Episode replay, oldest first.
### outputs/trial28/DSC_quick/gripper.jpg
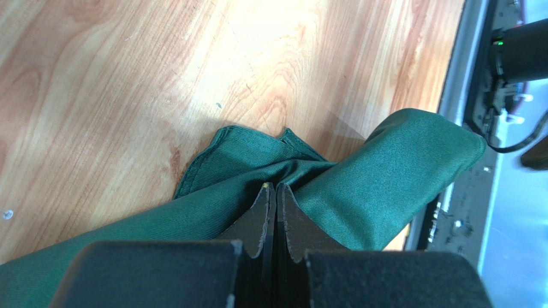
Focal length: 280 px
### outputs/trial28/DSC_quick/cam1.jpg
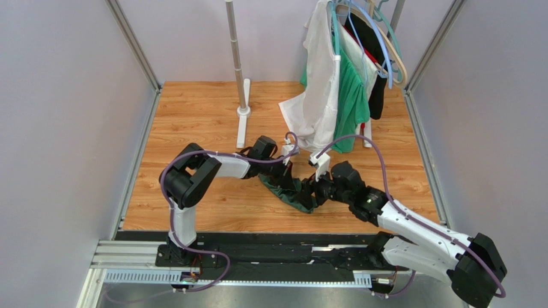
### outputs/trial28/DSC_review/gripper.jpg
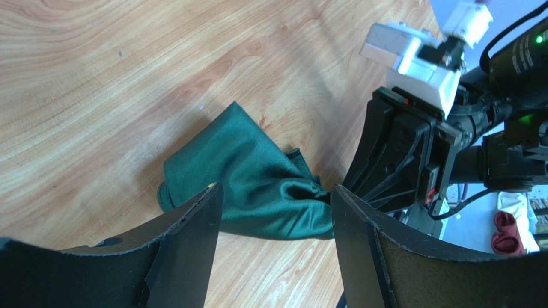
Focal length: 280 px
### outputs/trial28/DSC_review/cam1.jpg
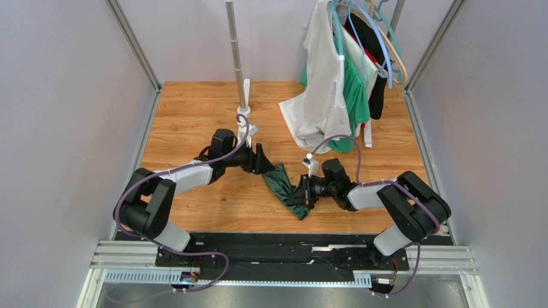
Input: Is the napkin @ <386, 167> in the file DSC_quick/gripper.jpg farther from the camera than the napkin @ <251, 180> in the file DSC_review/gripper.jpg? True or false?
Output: false
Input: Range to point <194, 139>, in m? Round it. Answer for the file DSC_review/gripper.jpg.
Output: 0.21
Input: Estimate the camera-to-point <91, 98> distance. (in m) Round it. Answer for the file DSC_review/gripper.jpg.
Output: 0.17
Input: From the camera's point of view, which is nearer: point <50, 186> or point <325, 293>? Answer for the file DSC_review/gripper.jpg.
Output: point <50, 186>
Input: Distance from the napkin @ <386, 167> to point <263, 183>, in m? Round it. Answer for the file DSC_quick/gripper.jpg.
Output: 0.07
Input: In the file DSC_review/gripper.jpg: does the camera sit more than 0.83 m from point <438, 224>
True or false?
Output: false
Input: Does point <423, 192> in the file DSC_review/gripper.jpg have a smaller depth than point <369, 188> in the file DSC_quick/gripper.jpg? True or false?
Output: false
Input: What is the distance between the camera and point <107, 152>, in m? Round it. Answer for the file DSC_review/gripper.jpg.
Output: 0.18
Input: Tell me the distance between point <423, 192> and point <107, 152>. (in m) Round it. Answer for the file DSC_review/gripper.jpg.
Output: 0.25
